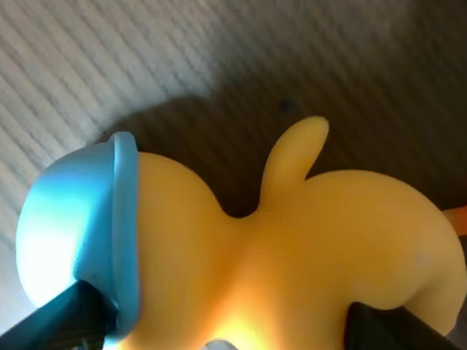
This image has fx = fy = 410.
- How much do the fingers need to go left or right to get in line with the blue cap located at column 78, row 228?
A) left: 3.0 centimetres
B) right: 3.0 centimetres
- A) left: 3.0 centimetres
